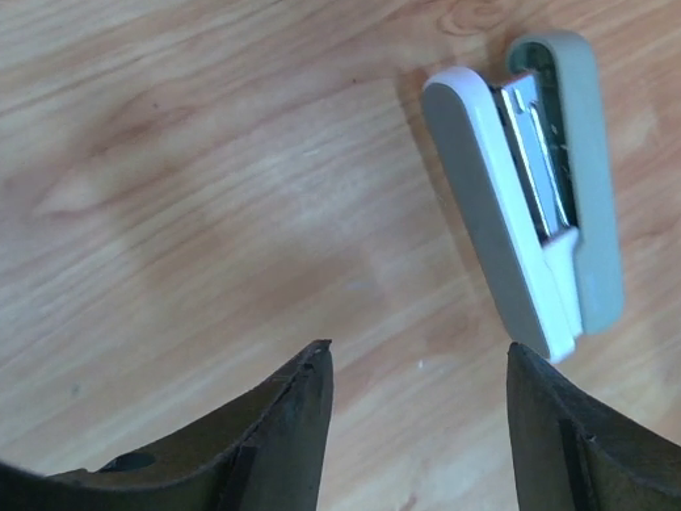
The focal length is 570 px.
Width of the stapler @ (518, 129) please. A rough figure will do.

2 inches

